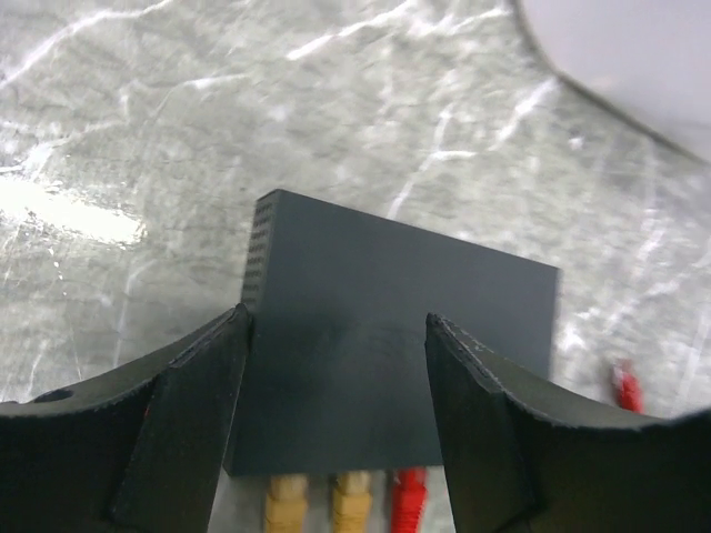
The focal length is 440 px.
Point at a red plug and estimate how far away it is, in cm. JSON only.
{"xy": [408, 489], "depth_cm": 18.6}
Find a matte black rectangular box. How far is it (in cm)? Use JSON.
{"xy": [341, 288], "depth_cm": 16.4}
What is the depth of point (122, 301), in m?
0.150
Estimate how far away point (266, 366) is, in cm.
14.9
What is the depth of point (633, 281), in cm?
30.8
